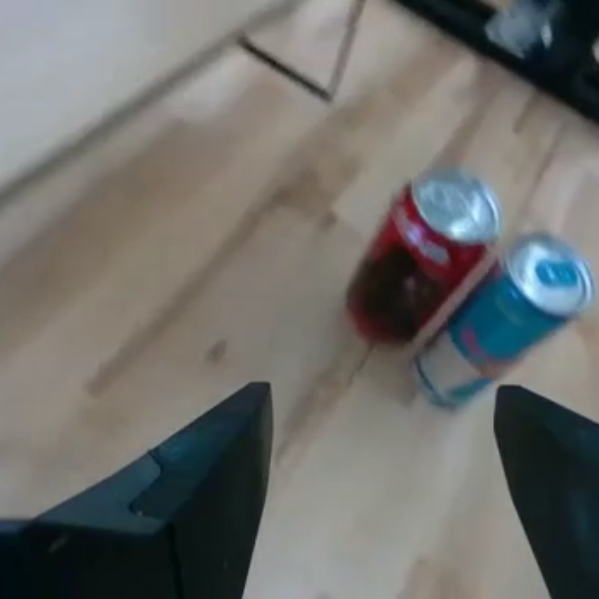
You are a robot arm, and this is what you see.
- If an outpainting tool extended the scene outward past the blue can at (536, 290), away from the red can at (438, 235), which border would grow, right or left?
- Right.
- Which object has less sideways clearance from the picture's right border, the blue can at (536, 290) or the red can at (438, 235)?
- The blue can.
